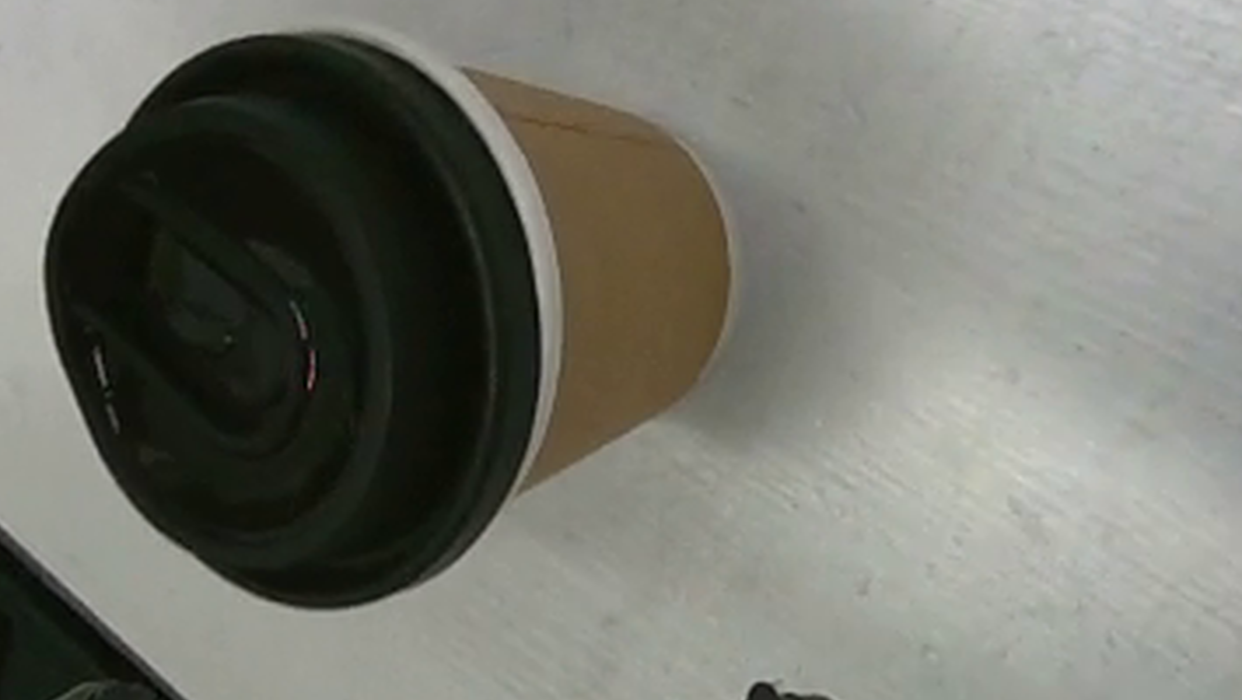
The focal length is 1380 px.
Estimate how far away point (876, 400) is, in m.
0.261
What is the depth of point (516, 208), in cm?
19.2
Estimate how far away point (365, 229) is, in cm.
18.4
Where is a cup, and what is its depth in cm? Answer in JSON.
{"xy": [365, 281], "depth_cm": 18.5}
